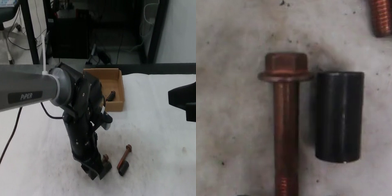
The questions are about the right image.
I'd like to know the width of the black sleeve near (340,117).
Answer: 0.7 inches.
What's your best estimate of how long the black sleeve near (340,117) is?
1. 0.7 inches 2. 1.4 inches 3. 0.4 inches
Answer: 2. 1.4 inches
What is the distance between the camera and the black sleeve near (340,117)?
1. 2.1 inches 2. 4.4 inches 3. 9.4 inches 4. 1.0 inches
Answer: 2. 4.4 inches
